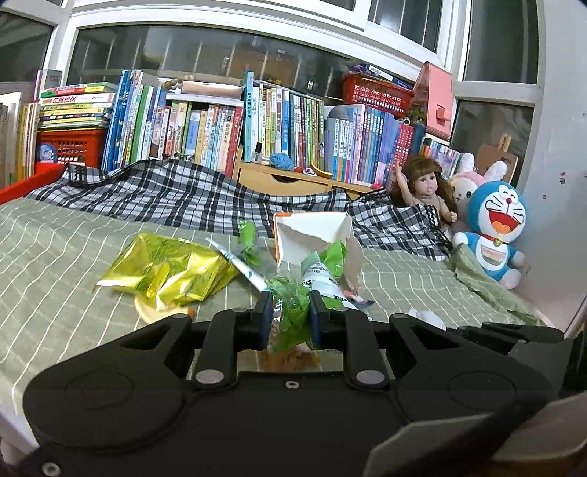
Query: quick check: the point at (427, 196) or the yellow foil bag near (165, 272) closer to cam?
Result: the yellow foil bag near (165, 272)
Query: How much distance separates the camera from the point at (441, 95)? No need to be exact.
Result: 72cm
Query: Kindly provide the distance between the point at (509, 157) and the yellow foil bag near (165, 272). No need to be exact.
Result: 86cm
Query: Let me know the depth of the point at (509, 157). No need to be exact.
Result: 59cm
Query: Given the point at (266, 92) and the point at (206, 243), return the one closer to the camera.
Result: the point at (206, 243)
